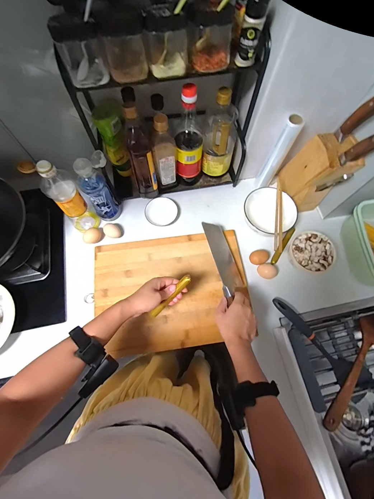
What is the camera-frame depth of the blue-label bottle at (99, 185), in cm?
60.4
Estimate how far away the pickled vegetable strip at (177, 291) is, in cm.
49.1
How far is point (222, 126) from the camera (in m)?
0.59
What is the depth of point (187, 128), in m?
0.59
